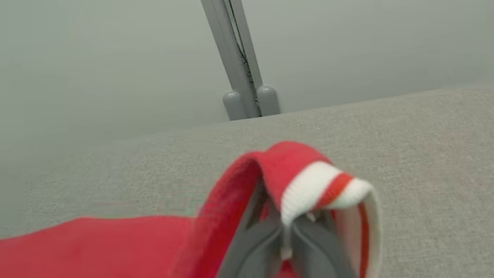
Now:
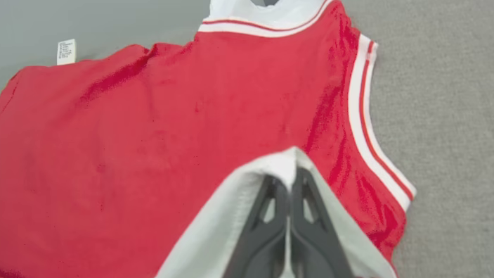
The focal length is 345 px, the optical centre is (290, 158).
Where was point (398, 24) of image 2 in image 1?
[342, 135]
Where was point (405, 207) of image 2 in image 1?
out of view
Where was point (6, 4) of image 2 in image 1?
out of view
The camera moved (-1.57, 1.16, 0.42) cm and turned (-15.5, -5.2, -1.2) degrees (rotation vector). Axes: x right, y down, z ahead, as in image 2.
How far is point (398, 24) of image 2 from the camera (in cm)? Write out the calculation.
Match in image 1: (342, 135)
Lens distortion: small
Without the rotation = (342, 135) rotated by (15.5, 5.2, 1.2) degrees = (380, 37)
Disparity in x = 380 − 398 = -18 px
Pixels from centre = 380 − 290 = 90 px
Depth = (focal length × move right − pixels from centre × move ahead) / disparity = (345 × (-1.57) − 90 × 0.42) / (-18) = (-541.65 − 37.8) / (-18) = -579.45 / (-18) = 32.2 cm
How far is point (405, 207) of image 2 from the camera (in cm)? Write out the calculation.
Match in image 1: out of view, so can't triangulate
Depth ≈ 20.6 cm
